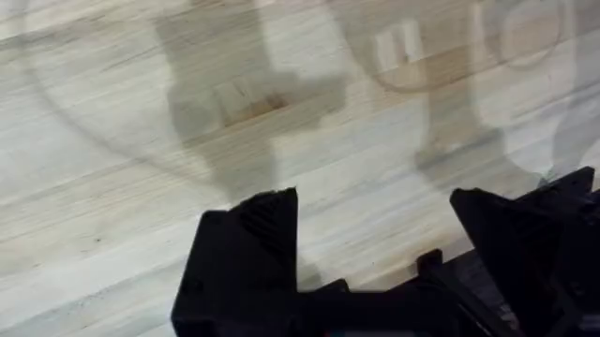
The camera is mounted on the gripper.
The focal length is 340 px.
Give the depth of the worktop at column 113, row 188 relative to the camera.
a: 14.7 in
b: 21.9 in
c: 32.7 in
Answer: a
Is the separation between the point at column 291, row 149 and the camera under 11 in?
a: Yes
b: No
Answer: b
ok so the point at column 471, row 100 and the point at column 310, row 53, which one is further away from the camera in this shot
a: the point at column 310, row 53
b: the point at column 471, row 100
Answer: b
